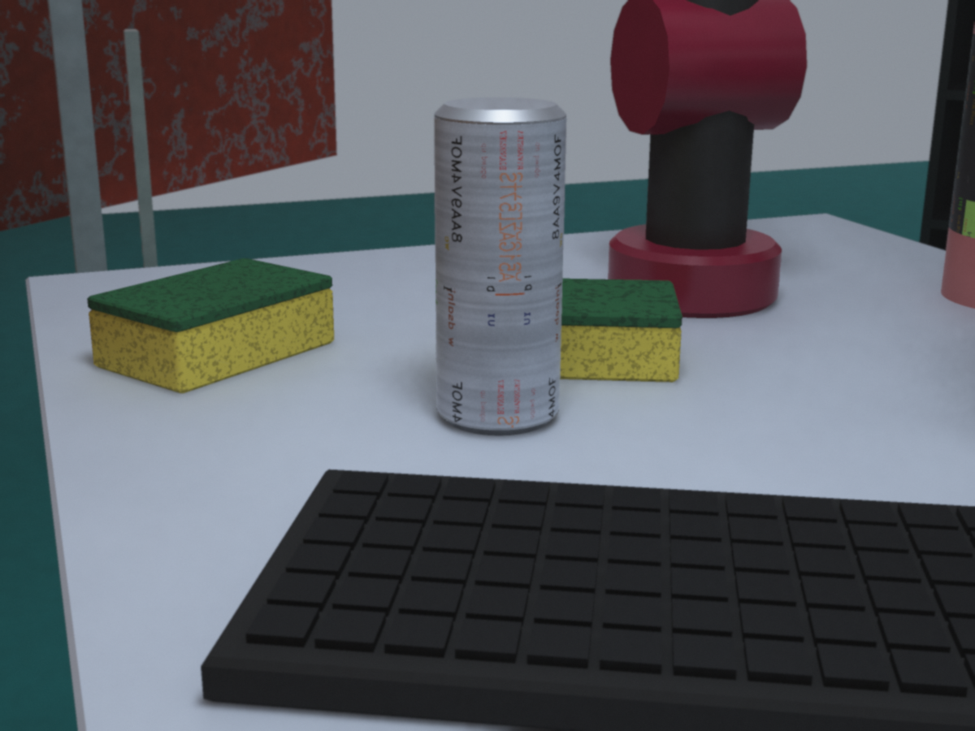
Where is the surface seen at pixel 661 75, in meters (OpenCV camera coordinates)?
(0.091, -0.152, 0.645)

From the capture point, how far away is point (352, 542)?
383 mm

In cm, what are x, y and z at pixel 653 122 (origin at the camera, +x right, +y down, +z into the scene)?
(8.9, -13.0, 65.9)

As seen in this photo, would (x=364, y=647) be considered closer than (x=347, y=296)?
Yes

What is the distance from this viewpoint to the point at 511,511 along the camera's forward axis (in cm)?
40.4

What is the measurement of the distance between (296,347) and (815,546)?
12.13 inches

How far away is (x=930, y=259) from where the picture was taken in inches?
32.17

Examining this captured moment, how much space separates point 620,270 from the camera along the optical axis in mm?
698

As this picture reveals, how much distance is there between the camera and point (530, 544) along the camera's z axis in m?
0.382

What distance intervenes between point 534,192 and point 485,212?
2.1cm

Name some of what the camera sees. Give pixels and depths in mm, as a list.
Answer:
- can [499, 262]: 486 mm

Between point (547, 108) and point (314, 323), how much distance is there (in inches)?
7.64

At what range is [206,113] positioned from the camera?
17.027 feet

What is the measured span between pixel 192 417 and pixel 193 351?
1.57 inches

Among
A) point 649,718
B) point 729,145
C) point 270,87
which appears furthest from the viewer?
point 270,87

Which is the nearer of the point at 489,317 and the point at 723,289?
the point at 489,317

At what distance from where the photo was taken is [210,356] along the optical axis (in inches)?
22.32

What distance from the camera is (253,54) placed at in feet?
17.674
